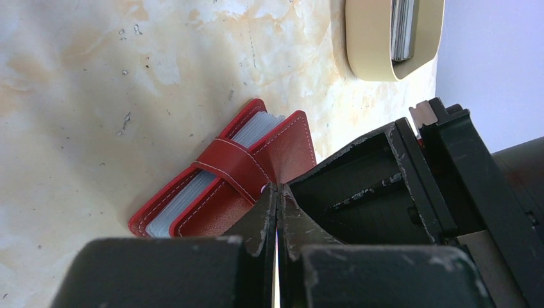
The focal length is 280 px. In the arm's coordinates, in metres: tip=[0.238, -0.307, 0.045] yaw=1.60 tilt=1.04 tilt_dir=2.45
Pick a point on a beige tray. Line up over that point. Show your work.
Beige tray: at (369, 54)
Going straight down, the gripper lands at: (276, 190)
Error right in the picture: about 0.133 m
Error up in the picture: about 0.090 m
Picture right, in the arm's axes = (cos(yaw), sin(yaw)) = (cos(1.60), sin(1.60)) = (-0.029, 1.000)
Picture up, in the arm's axes = (-sin(yaw), cos(yaw)) = (-1.000, -0.029)
Move = error right * picture right + error up * picture up = 0.133 * (-0.029, 1.000) + 0.090 * (-1.000, -0.029) = (-0.094, 0.130) m
Goal = tip + move = (0.238, -0.307) + (-0.094, 0.130) = (0.144, -0.177) m
Distance to move = sqrt((-0.094)^2 + 0.130^2) = 0.160 m
Lined up before moving (within 0.02 m)? 0.160 >= 0.02, so no
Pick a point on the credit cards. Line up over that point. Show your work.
Credit cards: at (403, 26)
Going straight down, the gripper lands at: (276, 190)
Error right in the picture: about 0.223 m
Error up in the picture: about 0.133 m
Picture right, in the arm's axes = (cos(yaw), sin(yaw)) = (cos(1.60), sin(1.60)) = (-0.029, 1.000)
Picture up, in the arm's axes = (-sin(yaw), cos(yaw)) = (-1.000, -0.029)
Move = error right * picture right + error up * picture up = 0.223 * (-0.029, 1.000) + 0.133 * (-1.000, -0.029) = (-0.139, 0.219) m
Goal = tip + move = (0.238, -0.307) + (-0.139, 0.219) = (0.099, -0.088) m
Distance to move = sqrt((-0.139)^2 + 0.219^2) = 0.259 m
Lined up before moving (within 0.02 m)? 0.259 >= 0.02, so no
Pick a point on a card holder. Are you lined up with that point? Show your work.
Card holder: at (224, 173)
Going straight down, the gripper lands at: (276, 190)
Error right in the picture: about -0.025 m
Error up in the picture: about 0.012 m
Picture right, in the arm's axes = (cos(yaw), sin(yaw)) = (cos(1.60), sin(1.60)) = (-0.029, 1.000)
Picture up, in the arm's axes = (-sin(yaw), cos(yaw)) = (-1.000, -0.029)
Move = error right * picture right + error up * picture up = -0.025 * (-0.029, 1.000) + 0.012 * (-1.000, -0.029) = (-0.011, -0.025) m
Goal = tip + move = (0.238, -0.307) + (-0.011, -0.025) = (0.227, -0.332) m
Distance to move = sqrt((-0.011)^2 + (-0.025)^2) = 0.027 m
Lined up (within 0.02 m)? 0.027 >= 0.02, so no
